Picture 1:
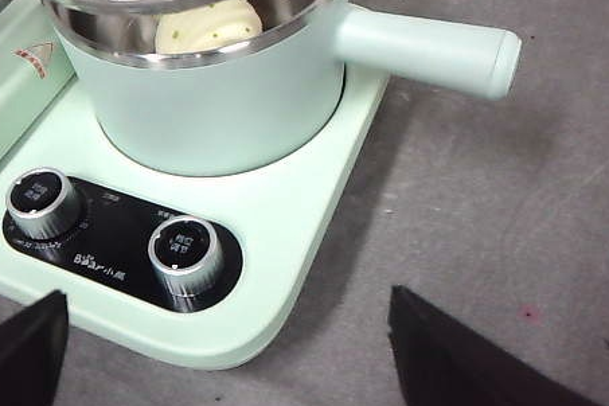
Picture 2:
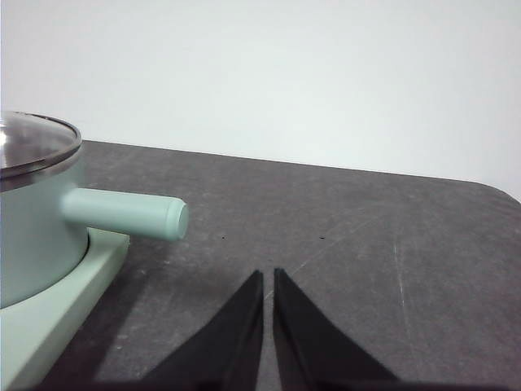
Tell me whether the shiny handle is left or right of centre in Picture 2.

left

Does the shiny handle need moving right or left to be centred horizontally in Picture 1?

left

